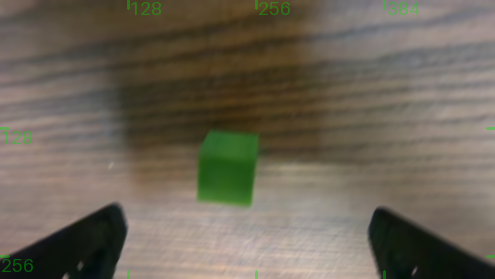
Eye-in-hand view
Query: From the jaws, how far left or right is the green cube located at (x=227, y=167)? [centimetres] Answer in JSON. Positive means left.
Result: {"left_cm": 0.9}
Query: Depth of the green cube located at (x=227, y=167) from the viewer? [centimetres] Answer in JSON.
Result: {"estimate_cm": 11.0}
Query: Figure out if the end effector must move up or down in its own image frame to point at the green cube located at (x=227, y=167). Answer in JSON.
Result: {"estimate": "up"}
